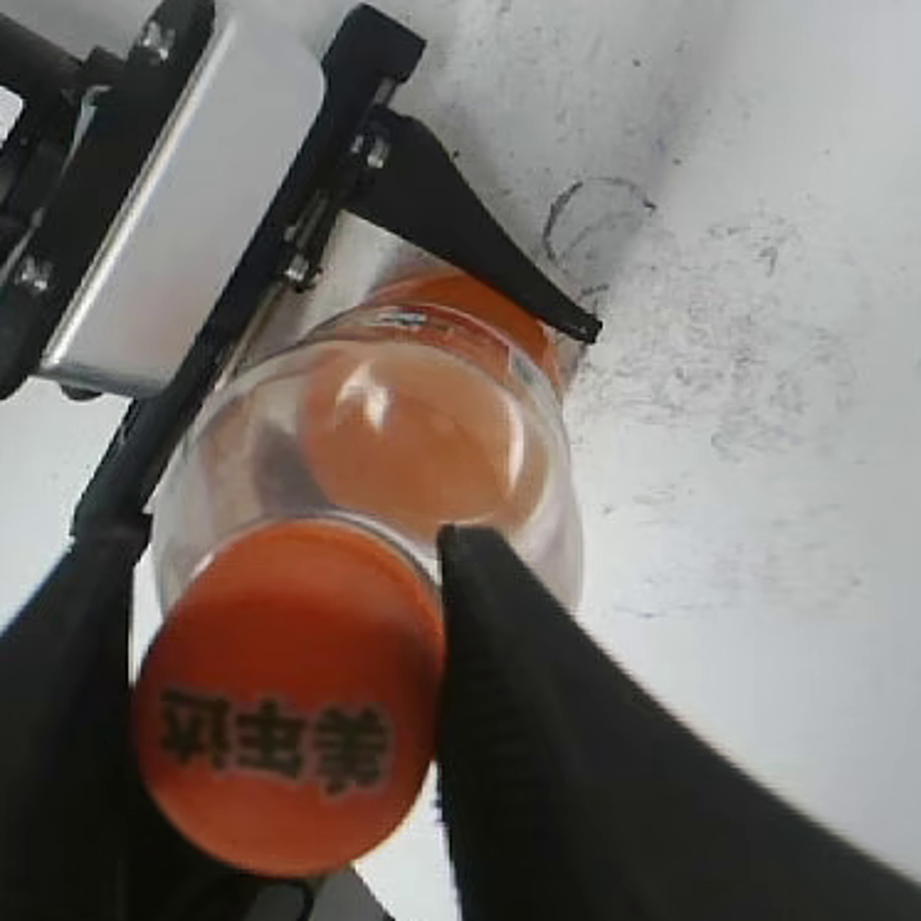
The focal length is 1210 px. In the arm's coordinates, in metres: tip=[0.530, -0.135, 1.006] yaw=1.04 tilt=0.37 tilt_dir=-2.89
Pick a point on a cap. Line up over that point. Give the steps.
Cap: pixel (287, 685)
Spot straight below the gripper: (290, 631)
Gap right in the picture ≈ 0.003 m
Gap up in the picture ≈ 0.001 m
Picture right, in the arm's axes = (cos(yaw), sin(yaw)) = (cos(1.04), sin(1.04)) = (0.506, 0.862)
Picture up, in the arm's axes = (-sin(yaw), cos(yaw)) = (-0.862, 0.506)
Move = gap right × picture right + gap up × picture up = 0.003 × (0.506, 0.862) + 0.001 × (-0.862, 0.506) = (0.001, 0.003) m
Goal = tip + move = (0.530, -0.135) + (0.001, 0.003) = (0.531, -0.132) m
Length of the move = √(0.001² + 0.003²) = 0.003 m
Lined up already (within 0.02 m)? 0.003 < 0.02, so yes
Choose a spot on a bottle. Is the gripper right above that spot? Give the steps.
Bottle: pixel (403, 423)
Spot straight below the gripper: (290, 631)
Gap right in the picture ≈ 0.005 m
Gap up in the picture ≈ 0.013 m
Picture right, in the arm's axes = (cos(yaw), sin(yaw)) = (cos(1.04), sin(1.04)) = (0.506, 0.862)
Picture up, in the arm's axes = (-sin(yaw), cos(yaw)) = (-0.862, 0.506)
Move = gap right × picture right + gap up × picture up = 0.005 × (0.506, 0.862) + 0.013 × (-0.862, 0.506) = (-0.009, 0.011) m
Goal = tip + move = (0.530, -0.135) + (-0.009, 0.011) = (0.521, -0.124) m
Length of the move = √((-0.009)² + 0.011²) = 0.014 m
Lined up (within 0.02 m)? 0.014 < 0.02, so yes
